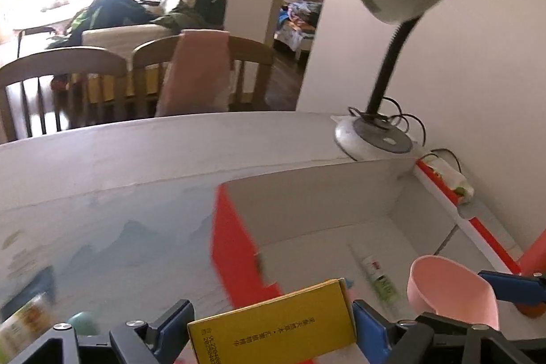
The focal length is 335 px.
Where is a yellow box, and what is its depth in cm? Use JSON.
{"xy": [275, 332], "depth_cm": 12.9}
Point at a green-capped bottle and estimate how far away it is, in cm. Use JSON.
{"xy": [15, 330], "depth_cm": 21.5}
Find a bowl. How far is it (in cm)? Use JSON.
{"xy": [450, 290], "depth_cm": 20.4}
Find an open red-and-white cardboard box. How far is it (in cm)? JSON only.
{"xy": [240, 258], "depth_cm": 27.7}
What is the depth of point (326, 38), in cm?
96.0
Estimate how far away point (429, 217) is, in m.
0.402
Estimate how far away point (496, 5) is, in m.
0.450
